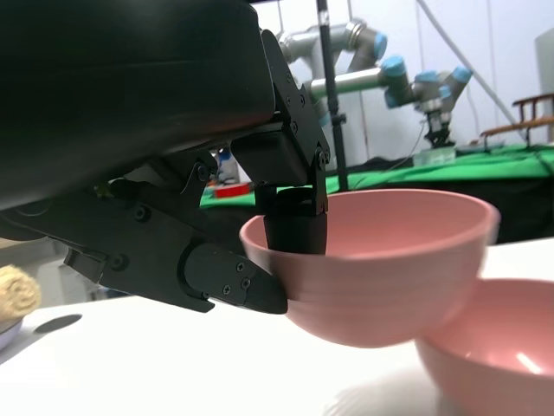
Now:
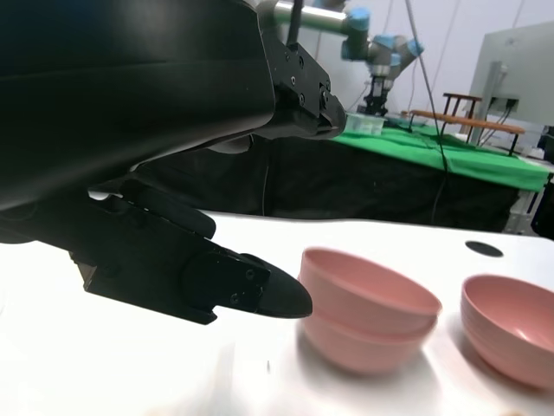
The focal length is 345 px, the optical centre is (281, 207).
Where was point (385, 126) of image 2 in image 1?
[458, 155]
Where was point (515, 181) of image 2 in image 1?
out of view
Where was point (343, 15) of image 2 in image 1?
[377, 69]
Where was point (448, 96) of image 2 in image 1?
[520, 104]
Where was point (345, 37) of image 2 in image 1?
[386, 88]
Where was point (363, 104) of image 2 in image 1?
[427, 145]
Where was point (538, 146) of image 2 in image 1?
out of view
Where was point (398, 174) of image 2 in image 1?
[493, 196]
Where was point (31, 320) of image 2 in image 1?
out of view
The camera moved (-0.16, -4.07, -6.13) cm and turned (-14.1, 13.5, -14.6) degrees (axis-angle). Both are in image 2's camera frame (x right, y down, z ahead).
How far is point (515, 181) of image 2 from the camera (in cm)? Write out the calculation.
Same point in image 1: out of view, so can't triangulate
Depth: about 97.7 cm
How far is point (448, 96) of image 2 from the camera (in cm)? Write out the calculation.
Same point in image 1: (520, 104)
Lens distortion: small
Without the rotation = (520, 104) rotated by (14.1, -13.5, 14.6) degrees = (456, 78)
Disparity in y = 78 - 96 = -18 px
Pixels from centre = 78 - 207 = -129 px
Depth = (focal length * move down - pixels from centre * move ahead) / disparity = (345 * (-4.07) - (-129) * (-6.13)) / (-18) = (-1404.15 - 790.77) / (-18) = -2194.92 / (-18) = 121.9 cm
